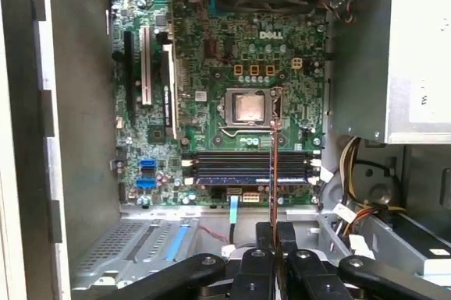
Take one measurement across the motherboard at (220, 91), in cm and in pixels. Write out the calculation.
True size ≈ 24.2 cm
Edge pixels: (115, 91), (323, 91)
Size in pixels = 323 − 115 = 208 px
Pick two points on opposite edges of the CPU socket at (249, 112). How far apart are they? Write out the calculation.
True size ≈ 4.6 cm
Edge pixels: (249, 88), (249, 128)
Size in pixels = 128 − 88 = 40 px
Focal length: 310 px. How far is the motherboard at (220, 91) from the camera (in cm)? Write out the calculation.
Depth = focal length × true size ÷ size in pixels = 310 × 24.2 ÷ 208 = 36.1 cm
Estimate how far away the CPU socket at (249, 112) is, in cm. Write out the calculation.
Depth = focal length × true size ÷ size in pixels = 310 × 4.6 ÷ 40 = 35.6 cm
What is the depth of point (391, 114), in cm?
22.7
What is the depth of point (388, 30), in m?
0.221
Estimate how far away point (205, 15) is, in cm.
34.9
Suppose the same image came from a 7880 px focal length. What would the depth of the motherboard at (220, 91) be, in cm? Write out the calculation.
Depth = focal length × true size ÷ size in pixels = 7880 × 24.2 ÷ 208 = 916.8 cm
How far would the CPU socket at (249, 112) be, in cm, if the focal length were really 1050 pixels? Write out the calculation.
Depth = focal length × true size ÷ size in pixels = 1050 × 4.6 ÷ 40 = 120.8 cm
